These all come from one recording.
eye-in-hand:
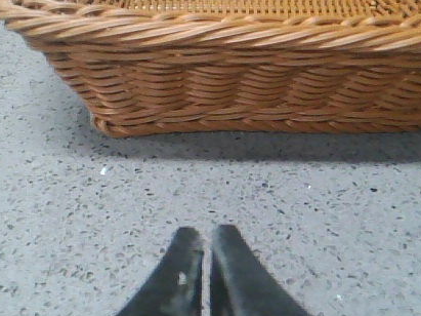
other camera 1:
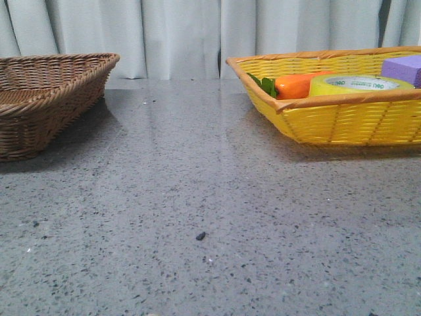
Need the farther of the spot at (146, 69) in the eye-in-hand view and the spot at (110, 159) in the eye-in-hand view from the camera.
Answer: spot at (110, 159) in the eye-in-hand view
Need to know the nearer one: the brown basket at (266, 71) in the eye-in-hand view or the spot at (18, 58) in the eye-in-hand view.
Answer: brown basket at (266, 71) in the eye-in-hand view
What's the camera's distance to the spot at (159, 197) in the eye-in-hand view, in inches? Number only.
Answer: 8
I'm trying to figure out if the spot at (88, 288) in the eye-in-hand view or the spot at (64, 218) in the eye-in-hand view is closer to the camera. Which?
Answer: spot at (88, 288) in the eye-in-hand view
